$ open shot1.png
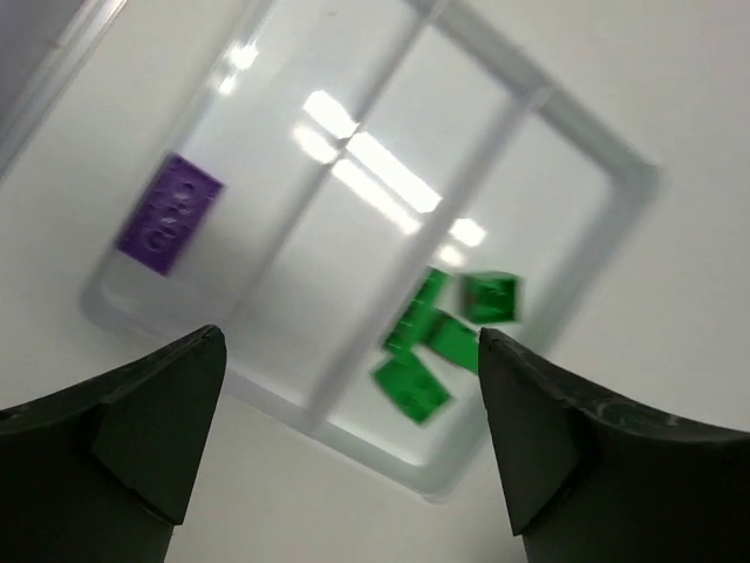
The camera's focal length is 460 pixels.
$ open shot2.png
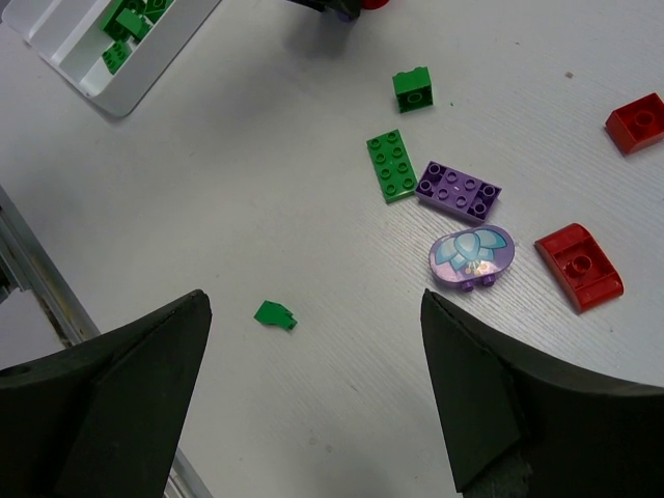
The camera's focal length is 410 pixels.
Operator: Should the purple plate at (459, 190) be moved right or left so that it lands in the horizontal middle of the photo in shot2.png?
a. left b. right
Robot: a
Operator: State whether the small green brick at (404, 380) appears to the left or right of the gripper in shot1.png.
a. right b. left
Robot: a
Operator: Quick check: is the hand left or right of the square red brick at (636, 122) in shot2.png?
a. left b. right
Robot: a
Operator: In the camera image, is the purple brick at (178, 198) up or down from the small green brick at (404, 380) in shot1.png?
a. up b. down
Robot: a
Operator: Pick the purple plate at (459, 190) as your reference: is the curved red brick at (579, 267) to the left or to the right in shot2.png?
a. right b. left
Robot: a
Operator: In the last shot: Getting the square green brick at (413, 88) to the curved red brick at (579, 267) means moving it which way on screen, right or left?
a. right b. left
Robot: a
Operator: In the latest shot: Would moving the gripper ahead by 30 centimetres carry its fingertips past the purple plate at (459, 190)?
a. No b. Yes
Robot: b
